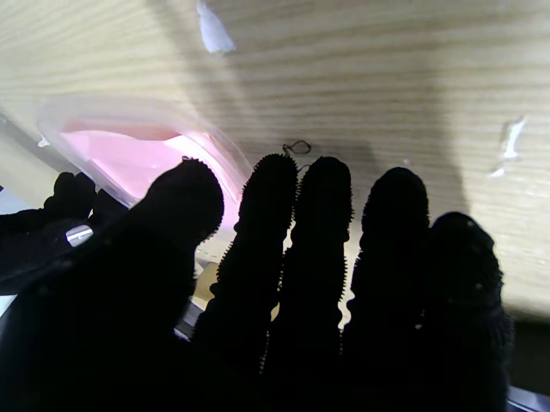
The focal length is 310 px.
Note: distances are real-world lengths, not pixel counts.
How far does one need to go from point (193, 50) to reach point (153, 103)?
4.3 centimetres

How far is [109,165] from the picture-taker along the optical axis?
0.217 meters

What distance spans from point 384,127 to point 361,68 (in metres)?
0.020

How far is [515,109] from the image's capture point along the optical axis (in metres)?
0.074

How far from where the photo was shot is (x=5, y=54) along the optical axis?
161 millimetres

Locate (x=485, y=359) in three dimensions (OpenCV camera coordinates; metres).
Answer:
(0.048, 0.035, 0.072)

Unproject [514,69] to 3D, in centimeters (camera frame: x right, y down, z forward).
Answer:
(5.1, -2.9, 6.8)

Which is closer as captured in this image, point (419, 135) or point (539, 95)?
point (539, 95)

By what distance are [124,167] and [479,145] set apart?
198mm

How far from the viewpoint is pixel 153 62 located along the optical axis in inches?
4.55

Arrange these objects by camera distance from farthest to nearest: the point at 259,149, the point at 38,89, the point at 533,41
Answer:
1. the point at 38,89
2. the point at 259,149
3. the point at 533,41

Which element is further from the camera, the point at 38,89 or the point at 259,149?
the point at 38,89

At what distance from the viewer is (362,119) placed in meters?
0.096

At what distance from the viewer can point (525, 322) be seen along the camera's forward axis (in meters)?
0.143

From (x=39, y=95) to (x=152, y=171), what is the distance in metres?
0.079

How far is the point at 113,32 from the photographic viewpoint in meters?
0.112

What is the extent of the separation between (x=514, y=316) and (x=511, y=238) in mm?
60

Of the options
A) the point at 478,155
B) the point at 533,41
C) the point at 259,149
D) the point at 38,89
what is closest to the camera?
the point at 533,41

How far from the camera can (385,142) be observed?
0.323 feet

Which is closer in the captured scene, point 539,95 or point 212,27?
point 539,95

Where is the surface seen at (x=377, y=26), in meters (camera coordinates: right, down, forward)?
(0.024, -0.041, 0.073)

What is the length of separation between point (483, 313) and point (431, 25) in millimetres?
65

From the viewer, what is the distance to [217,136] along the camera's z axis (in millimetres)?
135
